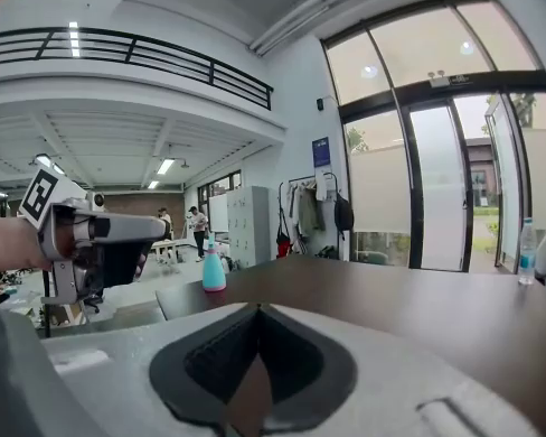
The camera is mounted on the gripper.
Taking depth into account, the spot at (237, 263) and the spot at (252, 77) are 3.73 meters apart.
The distance between the lens and the spot at (237, 263) is 3.49 meters.
Depth-wise, the spot at (252, 77) exceeds the spot at (161, 118) by 0.58 meters.
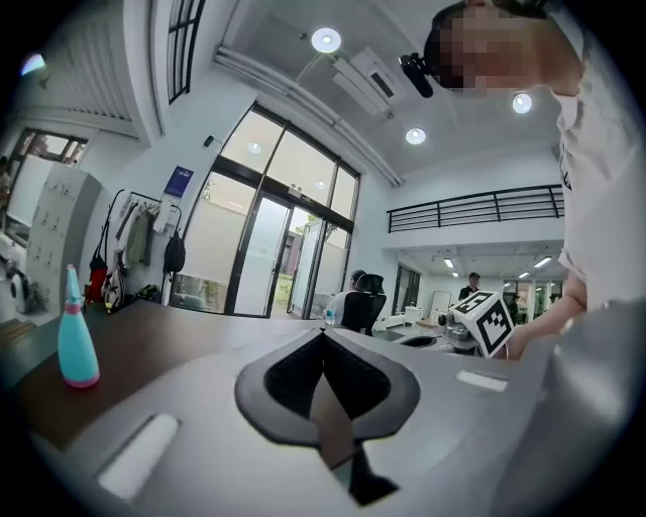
Taking depth into account, the spot at (242, 209) and the spot at (401, 132) are 4.76 meters apart.
The distance between the lens and the spot at (401, 132) is 3.46 meters.
Depth-wise, the spot at (398, 307) exceeds the spot at (242, 209) by 3.34 meters.
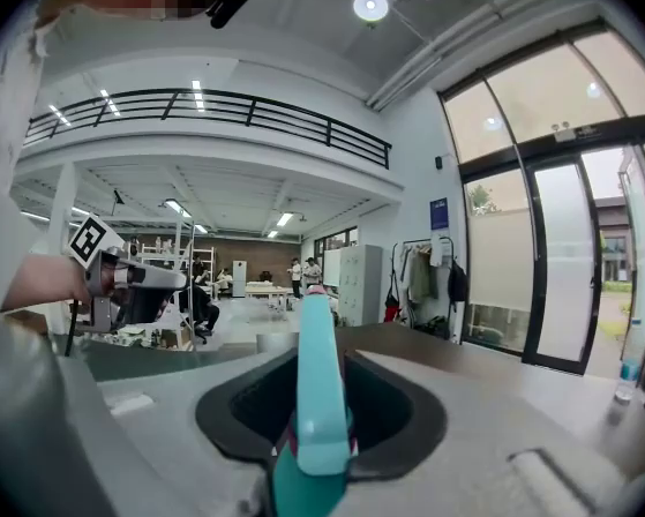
Taking depth into account, the spot at (238, 264) and the spot at (280, 317) are 2.68 meters apart.
The distance between the lens and the spot at (460, 256) is 1.93 meters.
Depth-wise, the spot at (280, 317) exceeds the spot at (399, 190) by 1.44 meters.
